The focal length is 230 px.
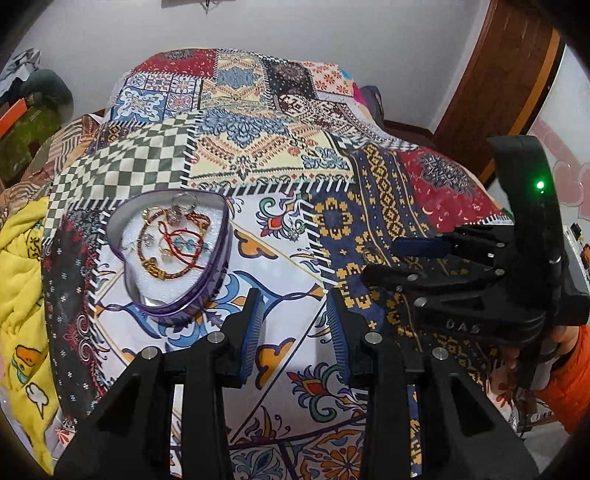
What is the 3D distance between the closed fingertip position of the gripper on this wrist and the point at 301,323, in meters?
0.03

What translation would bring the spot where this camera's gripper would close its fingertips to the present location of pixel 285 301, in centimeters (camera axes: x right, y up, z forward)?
(-0.8, -1.1, 2.9)

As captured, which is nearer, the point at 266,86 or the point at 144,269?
the point at 144,269

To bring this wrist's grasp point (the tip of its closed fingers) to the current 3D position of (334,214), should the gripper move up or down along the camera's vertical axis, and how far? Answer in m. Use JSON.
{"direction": "up", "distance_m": 0.057}

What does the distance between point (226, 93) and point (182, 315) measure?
50.7cm

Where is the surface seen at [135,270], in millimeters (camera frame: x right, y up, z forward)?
(-109, -22, 125)

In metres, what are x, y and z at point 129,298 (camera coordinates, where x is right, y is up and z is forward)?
(-0.125, -0.046, 0.131)

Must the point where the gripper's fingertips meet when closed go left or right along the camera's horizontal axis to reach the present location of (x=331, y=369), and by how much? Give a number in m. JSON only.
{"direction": "right", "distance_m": 0.024}

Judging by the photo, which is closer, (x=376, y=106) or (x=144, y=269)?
(x=144, y=269)

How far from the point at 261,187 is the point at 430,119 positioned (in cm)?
227.5

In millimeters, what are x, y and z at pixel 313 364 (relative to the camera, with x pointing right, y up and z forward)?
(12, -85, 135)

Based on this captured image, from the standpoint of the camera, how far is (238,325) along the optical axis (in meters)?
0.09

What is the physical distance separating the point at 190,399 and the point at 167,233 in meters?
0.13

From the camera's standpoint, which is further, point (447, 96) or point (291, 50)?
point (447, 96)

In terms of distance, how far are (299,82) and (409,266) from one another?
22.91 inches

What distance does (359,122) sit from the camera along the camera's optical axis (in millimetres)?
517

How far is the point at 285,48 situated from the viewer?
100.7 centimetres

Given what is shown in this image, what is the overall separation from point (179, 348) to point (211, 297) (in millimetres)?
45

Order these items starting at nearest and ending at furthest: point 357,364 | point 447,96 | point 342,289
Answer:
point 357,364, point 342,289, point 447,96

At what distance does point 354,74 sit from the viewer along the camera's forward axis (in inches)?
48.94

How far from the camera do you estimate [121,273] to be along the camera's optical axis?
0.14m

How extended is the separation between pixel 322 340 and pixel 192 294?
9.2 centimetres

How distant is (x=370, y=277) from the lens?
166 millimetres

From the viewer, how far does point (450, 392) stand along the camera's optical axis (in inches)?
1.64

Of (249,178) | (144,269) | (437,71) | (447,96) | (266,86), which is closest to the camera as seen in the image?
(144,269)

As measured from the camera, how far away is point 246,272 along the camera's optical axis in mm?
166

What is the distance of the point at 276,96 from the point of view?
490 mm
